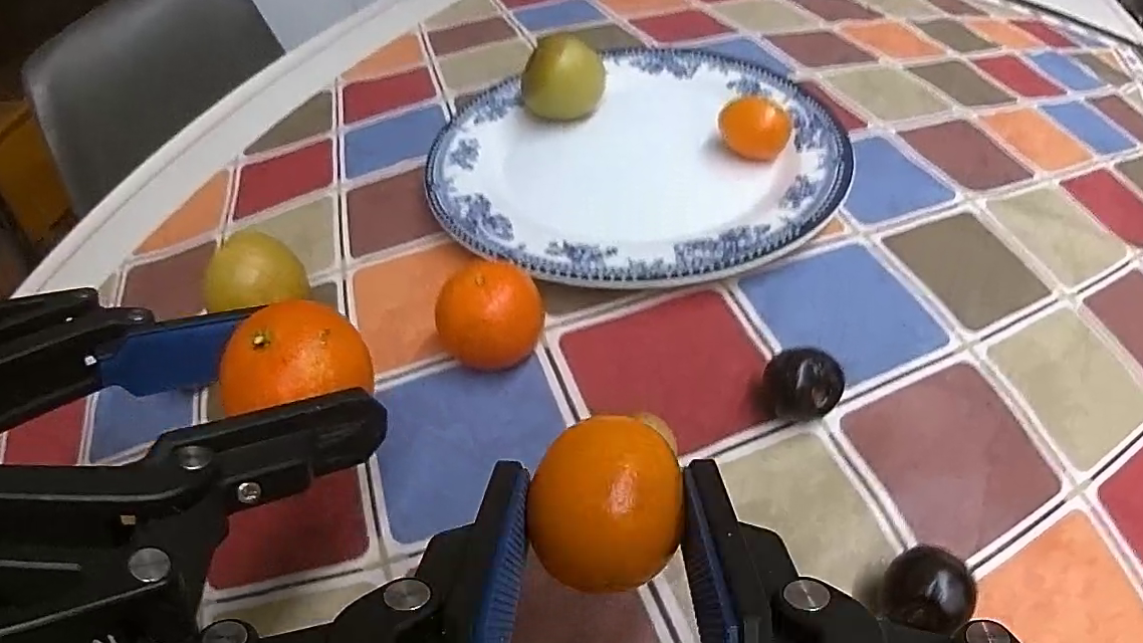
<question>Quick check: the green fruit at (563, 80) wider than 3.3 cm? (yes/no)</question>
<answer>yes</answer>
